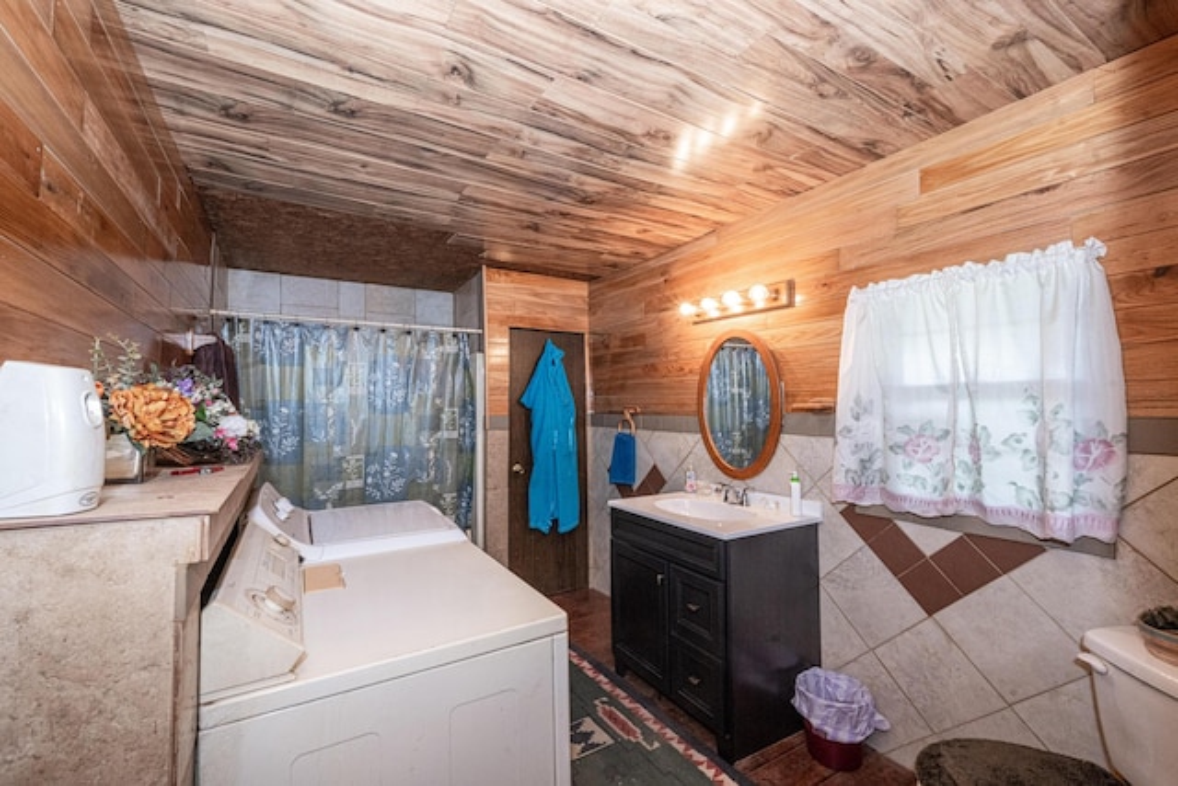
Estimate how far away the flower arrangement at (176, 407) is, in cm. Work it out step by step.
Endpoints: (93, 375), (262, 445)
Physical span ~ 37.0 cm
Apparent span = sqrt((262 - 93)**2 + (445 - 375)**2) = 183 px
Focal length ~ 500 px
Depth = focal length * physical span / apparent span = 500 * 37.0 / 183 = 101.1 cm
